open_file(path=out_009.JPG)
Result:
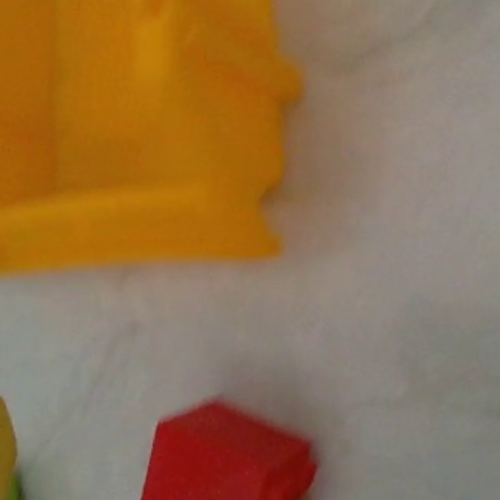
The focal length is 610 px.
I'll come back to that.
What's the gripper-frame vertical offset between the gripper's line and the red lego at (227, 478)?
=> It's 3.0 in down.
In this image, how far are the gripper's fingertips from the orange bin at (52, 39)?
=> The orange bin at (52, 39) is 8.2 in away.
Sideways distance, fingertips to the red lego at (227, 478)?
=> About 0.6 in left, I think.
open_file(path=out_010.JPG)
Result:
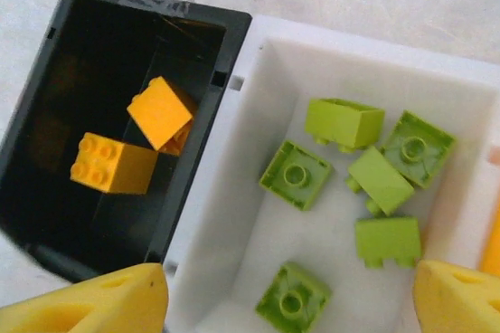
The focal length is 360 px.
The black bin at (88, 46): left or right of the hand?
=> Left, no doubt.
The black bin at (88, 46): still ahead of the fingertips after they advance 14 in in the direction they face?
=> nope
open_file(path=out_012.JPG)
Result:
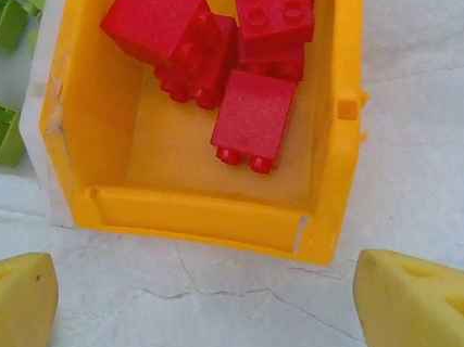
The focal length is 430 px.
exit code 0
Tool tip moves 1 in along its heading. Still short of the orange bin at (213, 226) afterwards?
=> yep
